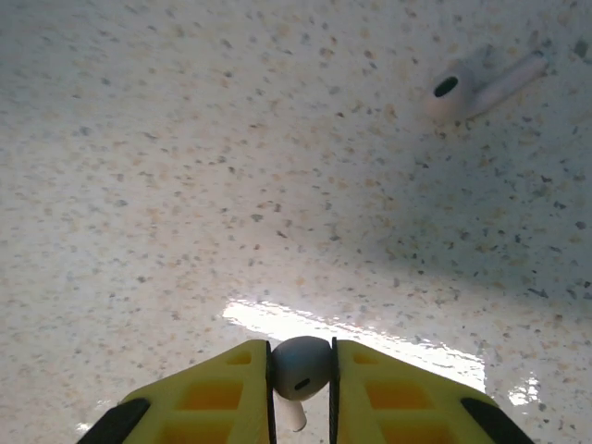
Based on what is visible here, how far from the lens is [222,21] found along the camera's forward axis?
13.3cm

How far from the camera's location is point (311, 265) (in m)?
0.136

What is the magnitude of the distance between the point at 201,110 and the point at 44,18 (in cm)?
9.7

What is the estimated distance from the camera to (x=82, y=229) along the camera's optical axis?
180 millimetres

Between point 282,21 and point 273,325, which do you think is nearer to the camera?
point 282,21

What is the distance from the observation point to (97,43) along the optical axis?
0.157 m

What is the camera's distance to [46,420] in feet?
0.728

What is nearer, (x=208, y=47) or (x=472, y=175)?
(x=472, y=175)

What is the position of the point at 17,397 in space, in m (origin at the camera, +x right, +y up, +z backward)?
(-0.180, -0.110, -0.230)

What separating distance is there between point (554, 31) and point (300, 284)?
109 mm

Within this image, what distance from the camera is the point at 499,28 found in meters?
0.101

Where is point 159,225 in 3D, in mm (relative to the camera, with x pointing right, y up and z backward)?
(-61, 0, -160)

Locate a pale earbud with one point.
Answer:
(301, 367)

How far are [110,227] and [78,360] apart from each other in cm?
8.6

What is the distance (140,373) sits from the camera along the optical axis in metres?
0.182

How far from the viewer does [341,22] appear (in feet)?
0.383

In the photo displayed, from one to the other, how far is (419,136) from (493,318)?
62 mm

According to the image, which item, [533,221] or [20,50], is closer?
[533,221]
